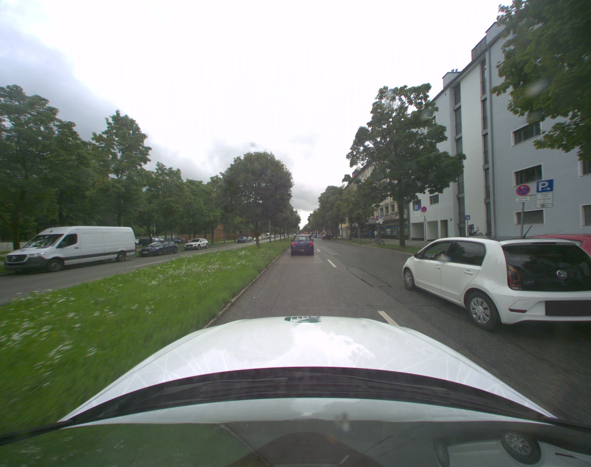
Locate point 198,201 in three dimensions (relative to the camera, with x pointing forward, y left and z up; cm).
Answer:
(3237, 1473, 437)

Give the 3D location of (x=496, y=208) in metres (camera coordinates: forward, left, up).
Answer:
(17.32, -15.46, 1.81)

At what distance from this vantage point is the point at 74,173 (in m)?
13.4

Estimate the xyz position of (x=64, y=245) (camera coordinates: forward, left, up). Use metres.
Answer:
(12.76, 13.56, -0.78)

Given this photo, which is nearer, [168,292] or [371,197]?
[168,292]

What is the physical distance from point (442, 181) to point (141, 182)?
2517 cm

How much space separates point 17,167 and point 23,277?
322 inches

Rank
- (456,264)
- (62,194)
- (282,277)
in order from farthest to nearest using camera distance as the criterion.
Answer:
(62,194)
(282,277)
(456,264)

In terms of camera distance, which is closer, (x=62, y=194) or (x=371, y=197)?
(x=371, y=197)

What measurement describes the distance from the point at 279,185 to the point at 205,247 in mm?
18711

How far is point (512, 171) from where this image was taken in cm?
1599

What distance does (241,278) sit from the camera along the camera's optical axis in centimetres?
617

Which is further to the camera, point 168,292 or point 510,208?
point 510,208

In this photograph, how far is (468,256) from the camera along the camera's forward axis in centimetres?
407

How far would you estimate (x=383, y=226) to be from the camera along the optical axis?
4014 centimetres

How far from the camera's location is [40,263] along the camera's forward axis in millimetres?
11569

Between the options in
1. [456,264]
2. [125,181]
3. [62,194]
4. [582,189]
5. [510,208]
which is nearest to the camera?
[456,264]

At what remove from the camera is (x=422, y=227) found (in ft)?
98.6

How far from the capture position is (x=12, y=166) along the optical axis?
13.1 meters

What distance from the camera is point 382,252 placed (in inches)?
678

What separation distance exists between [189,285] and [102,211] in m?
22.0

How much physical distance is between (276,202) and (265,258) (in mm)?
8641

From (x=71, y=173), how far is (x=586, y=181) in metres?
29.3
